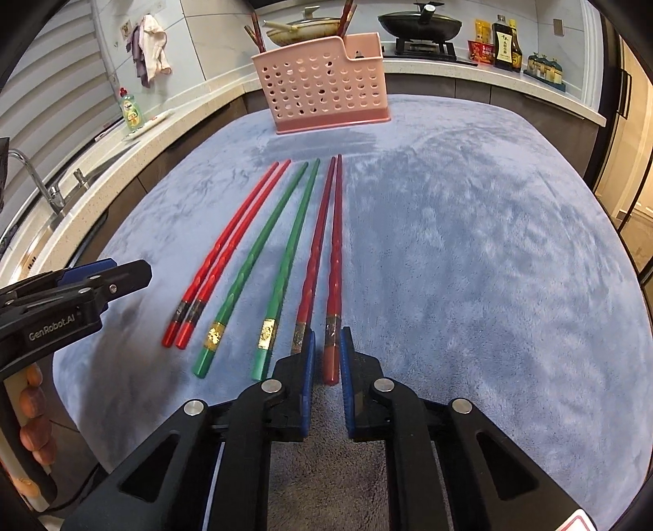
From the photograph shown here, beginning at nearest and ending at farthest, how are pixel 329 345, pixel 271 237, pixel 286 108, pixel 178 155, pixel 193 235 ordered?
pixel 329 345
pixel 271 237
pixel 193 235
pixel 286 108
pixel 178 155

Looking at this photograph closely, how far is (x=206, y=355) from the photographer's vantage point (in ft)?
0.48

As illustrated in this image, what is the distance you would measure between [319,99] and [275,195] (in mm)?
190

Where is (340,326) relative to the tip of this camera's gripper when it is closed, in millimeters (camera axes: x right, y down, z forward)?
(7, -6, 17)

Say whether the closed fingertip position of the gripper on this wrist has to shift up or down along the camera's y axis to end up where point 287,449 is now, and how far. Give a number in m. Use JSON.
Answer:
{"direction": "down", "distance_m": 0.054}

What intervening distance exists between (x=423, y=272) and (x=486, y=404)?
0.09 meters

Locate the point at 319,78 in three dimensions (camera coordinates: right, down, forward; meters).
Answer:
(-0.012, -0.275, 0.277)

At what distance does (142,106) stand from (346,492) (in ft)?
4.30

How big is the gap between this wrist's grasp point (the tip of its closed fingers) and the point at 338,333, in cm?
1.4

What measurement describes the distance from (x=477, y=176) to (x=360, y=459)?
25.5 cm

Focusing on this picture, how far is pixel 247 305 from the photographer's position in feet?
0.55

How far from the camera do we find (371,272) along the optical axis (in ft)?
0.54

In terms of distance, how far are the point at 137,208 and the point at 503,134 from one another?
596mm

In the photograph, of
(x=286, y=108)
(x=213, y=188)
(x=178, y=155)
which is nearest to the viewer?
(x=213, y=188)

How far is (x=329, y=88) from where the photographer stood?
29.0cm

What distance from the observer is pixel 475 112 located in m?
0.33

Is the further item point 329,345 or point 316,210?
point 316,210

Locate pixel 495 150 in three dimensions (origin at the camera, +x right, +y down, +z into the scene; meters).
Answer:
(0.210, -0.155, 0.238)

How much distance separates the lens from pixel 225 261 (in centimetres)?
19.7

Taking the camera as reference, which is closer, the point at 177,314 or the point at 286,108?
the point at 177,314

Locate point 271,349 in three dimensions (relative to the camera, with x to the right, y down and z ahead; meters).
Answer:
(-0.034, 0.044, 0.143)

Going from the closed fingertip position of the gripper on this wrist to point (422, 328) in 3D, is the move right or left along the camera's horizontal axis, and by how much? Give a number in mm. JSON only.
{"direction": "right", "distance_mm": 53}

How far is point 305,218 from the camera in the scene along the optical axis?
21.1 centimetres

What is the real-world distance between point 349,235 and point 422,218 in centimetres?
6.0

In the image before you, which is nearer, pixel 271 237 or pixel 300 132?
pixel 271 237

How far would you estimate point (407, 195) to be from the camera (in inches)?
8.09

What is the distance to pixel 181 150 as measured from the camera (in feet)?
1.59
